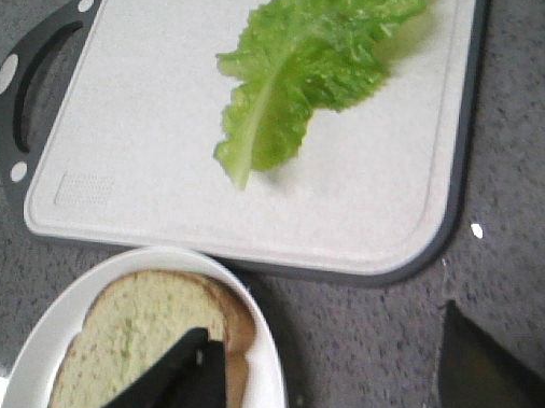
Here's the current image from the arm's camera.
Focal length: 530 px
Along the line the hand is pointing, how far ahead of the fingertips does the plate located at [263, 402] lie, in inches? The plate located at [263, 402] is 4.4 in ahead.
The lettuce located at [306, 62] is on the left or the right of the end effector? The lettuce located at [306, 62]? left.
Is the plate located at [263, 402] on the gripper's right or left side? That's left.
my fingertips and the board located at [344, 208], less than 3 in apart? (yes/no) No.
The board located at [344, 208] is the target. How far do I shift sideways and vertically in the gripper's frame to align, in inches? The gripper should go 0.4 in to the right and 0.9 in down.
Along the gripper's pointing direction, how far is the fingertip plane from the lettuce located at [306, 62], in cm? The lettuce located at [306, 62]: 22.2 cm.
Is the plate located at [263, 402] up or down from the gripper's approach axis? In gripper coordinates, the vertical direction toward the plate located at [263, 402] is down.
